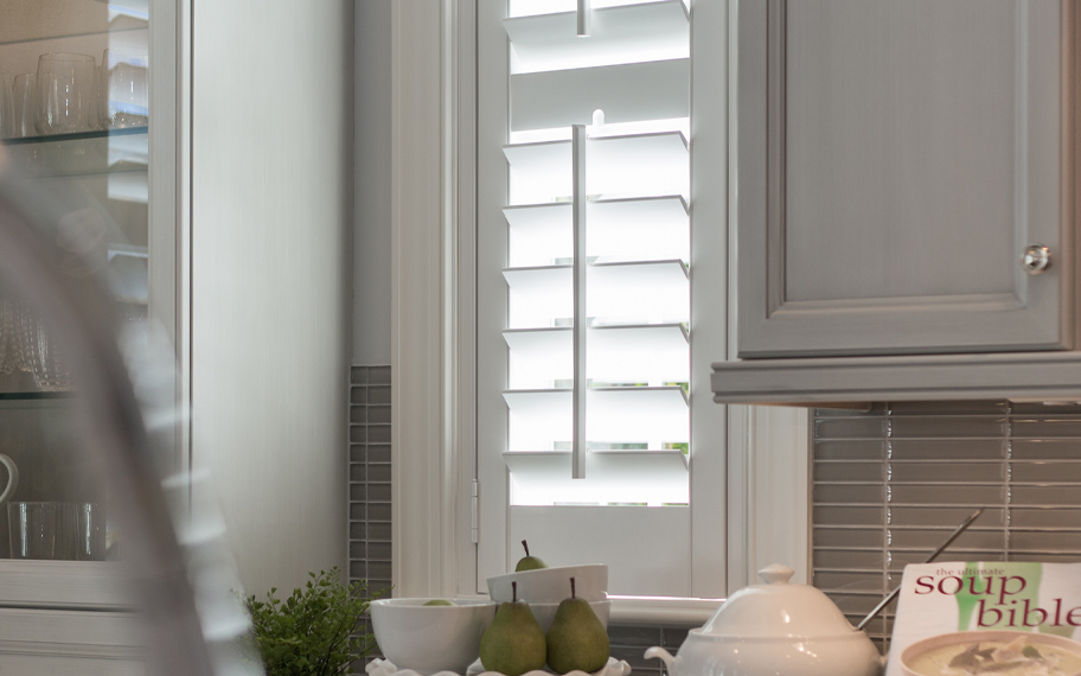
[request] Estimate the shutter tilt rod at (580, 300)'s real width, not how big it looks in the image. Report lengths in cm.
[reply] I'd put it at 1.3 centimeters.
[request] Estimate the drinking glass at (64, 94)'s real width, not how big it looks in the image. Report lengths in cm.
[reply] I'd put it at 7.3 centimeters.
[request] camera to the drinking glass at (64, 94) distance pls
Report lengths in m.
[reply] It's roughly 1.989 meters from the lens.
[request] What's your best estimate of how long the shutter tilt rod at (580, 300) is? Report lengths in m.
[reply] That's around 0.489 meters.
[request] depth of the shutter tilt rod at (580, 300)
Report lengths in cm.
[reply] It's 209.1 centimeters away.
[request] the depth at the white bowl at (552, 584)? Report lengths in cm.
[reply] 180.6 centimeters.
